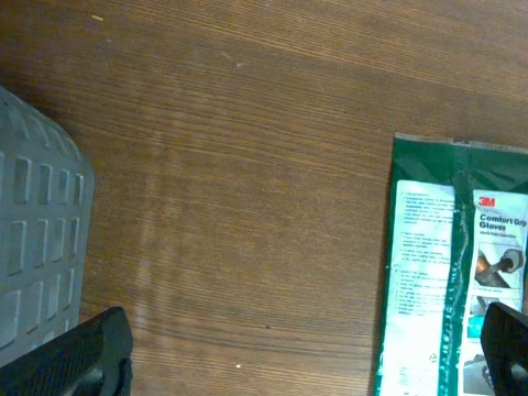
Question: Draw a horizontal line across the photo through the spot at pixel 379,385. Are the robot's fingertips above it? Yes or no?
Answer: yes

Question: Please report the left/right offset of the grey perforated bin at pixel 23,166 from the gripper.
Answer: left 6.3 inches

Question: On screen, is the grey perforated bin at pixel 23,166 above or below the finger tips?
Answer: above

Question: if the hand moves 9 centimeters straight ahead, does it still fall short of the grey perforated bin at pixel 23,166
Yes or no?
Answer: yes

